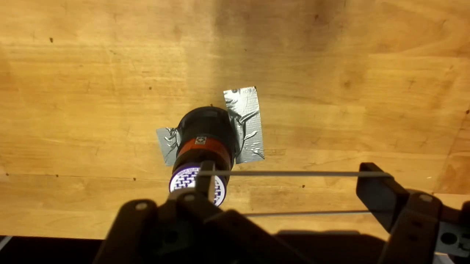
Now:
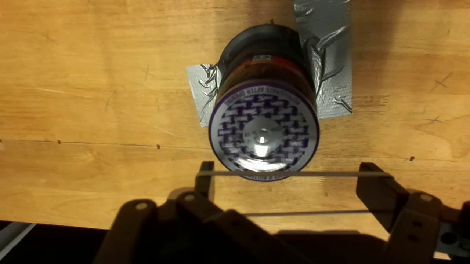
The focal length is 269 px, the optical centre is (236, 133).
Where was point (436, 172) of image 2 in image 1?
[318, 194]
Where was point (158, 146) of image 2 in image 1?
[134, 178]
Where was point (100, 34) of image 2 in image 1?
[94, 107]
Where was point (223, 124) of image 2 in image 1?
[176, 184]
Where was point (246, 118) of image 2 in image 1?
[188, 181]
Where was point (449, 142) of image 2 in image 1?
[324, 176]
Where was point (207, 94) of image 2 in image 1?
[170, 146]
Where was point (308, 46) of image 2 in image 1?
[234, 120]
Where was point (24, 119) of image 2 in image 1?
[30, 159]
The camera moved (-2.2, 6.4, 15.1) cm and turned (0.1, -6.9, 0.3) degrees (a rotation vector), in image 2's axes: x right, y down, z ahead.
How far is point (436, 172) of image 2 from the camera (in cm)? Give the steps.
Same point in image 1: (318, 194)
Lens distortion: small
Corrected for the turn = (318, 194) rotated by (-0.1, 6.9, -0.3) degrees = (355, 197)
Parallax in x = 355 - 436 = -81 px
Pixels from centre = 355 - 236 = 119 px
Depth = (focal length × move right - pixels from centre × move ahead) / parallax = (269 × (-2.2) - 119 × 15.1) / (-81) = (-591.8 - 1796.9) / (-81) = -2388.7 / (-81) = 29.5 cm
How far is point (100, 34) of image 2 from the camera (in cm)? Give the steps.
Same point in image 1: (94, 107)
Lens distortion: small
Corrected for the turn = (94, 107) rotated by (-0.1, 6.9, -0.3) degrees = (133, 109)
Parallax in y = 109 - 34 = 75 px
Pixels from centre = 109 - 133 = -24 px
Depth = (focal length × move down - pixels from centre × move ahead) / parallax = (269 × 6.4 - (-24) × 15.1) / 75 = (1721.6 - (-362.4)) / 75 = 2084 / 75 = 27.8 cm
